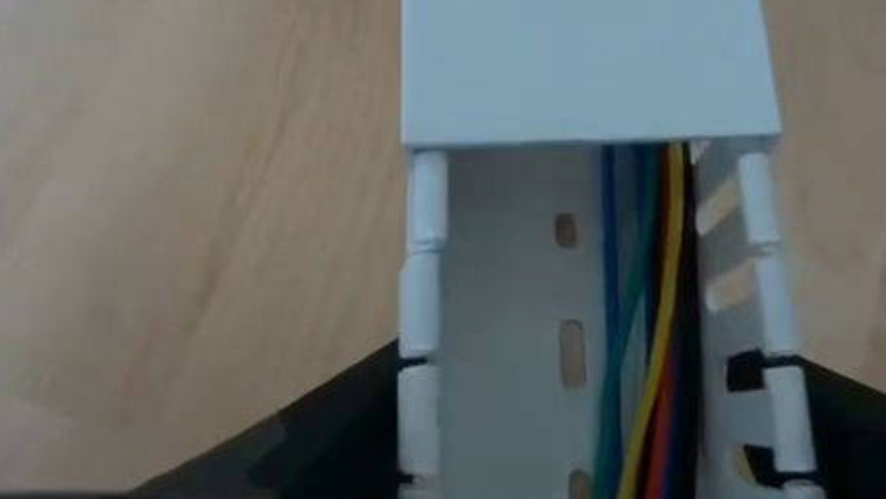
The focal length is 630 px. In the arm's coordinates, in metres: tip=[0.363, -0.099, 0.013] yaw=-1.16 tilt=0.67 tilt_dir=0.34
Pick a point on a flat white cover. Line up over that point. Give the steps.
Flat white cover: pixel (575, 20)
Spot straight below the gripper: (576, 371)
Offset right in the image ≈ -0.005 m
Offset up in the image ≈ 0.044 m
Image right, in the arm's axes = (cos(yaw), sin(yaw)) = (cos(-1.16), sin(-1.16)) = (0.399, -0.917)
Image up, in the arm's axes = (-sin(yaw), cos(yaw)) = (0.917, 0.399)
Move = offset right * image right + offset up * image up = -0.005 * (0.399, -0.917) + 0.044 * (0.917, 0.399) = (0.038, 0.022) m
New position = tip + move = (0.363, -0.099) + (0.038, 0.022) = (0.401, -0.077) m
Distance to move = sqrt(0.038^2 + 0.022^2) = 0.044 m
Lined up to begin with (within 0.02 m)? 0.044 >= 0.02, so no
